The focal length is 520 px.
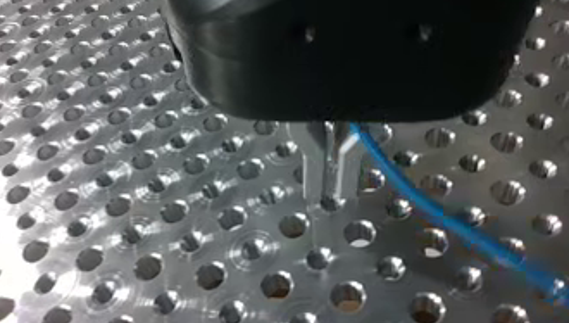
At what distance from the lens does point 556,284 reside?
135mm

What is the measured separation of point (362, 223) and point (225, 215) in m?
0.04

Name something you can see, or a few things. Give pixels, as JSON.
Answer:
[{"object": "blue cable", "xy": [456, 227]}]

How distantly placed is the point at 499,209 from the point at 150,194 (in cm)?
11.1

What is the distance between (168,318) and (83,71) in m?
0.13

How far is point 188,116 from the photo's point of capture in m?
0.20

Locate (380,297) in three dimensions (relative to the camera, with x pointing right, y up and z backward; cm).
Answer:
(2.6, -3.7, -14.1)

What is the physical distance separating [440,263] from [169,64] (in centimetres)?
14.0

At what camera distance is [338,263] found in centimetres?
14.9

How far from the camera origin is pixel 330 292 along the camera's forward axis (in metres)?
0.14

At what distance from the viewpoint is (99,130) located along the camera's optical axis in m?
0.20

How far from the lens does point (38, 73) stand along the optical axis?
0.767 ft

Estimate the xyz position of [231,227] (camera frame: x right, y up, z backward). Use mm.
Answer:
(-17, -21, -166)

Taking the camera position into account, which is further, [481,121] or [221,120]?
[221,120]

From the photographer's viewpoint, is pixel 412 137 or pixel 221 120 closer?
pixel 412 137

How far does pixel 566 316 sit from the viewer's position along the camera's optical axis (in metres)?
0.13

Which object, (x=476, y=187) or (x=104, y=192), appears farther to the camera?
(x=104, y=192)

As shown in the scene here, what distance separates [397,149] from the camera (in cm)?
17.3
